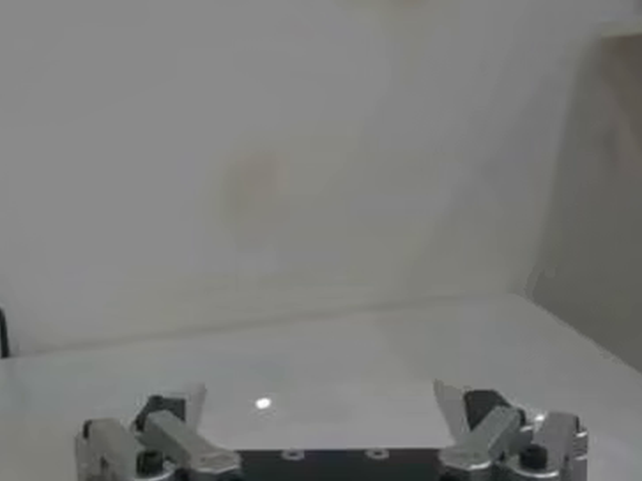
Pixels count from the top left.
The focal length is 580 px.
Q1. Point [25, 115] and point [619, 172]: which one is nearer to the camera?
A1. Point [25, 115]

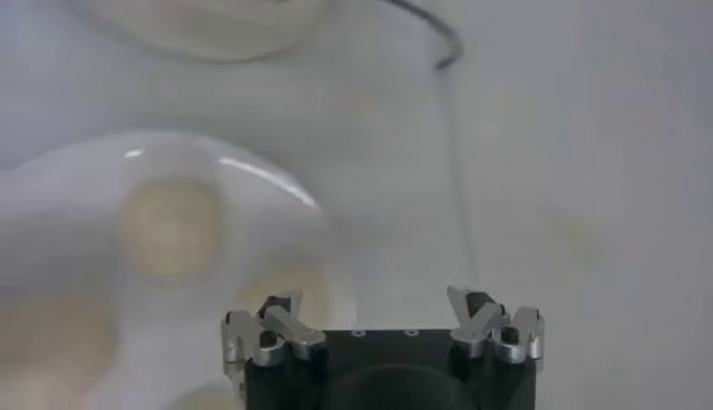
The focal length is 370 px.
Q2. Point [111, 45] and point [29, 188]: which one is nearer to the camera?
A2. Point [29, 188]

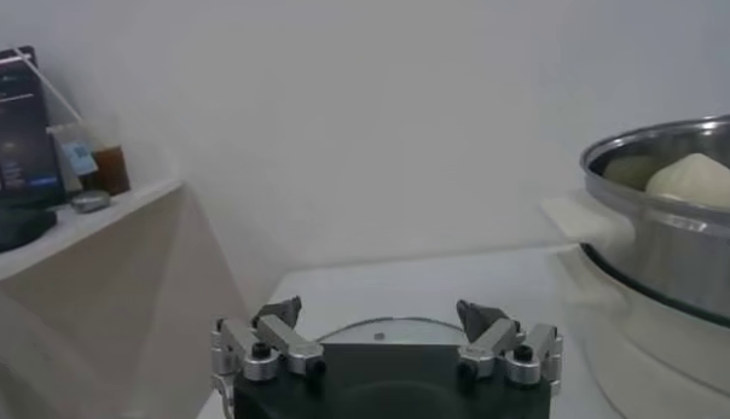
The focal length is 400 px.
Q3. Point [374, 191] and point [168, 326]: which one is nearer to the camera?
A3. Point [374, 191]

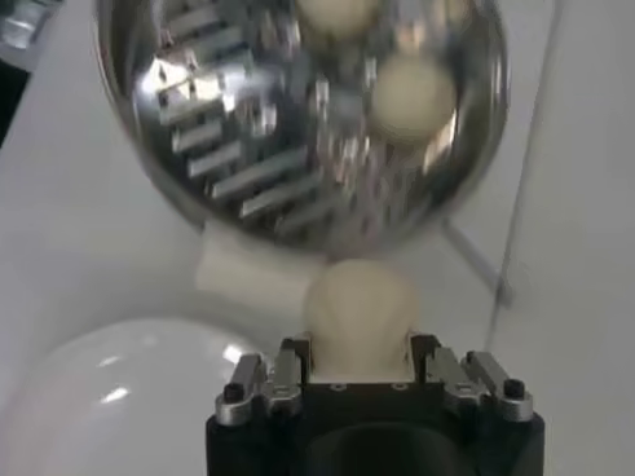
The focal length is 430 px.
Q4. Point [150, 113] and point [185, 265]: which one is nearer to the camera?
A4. Point [150, 113]

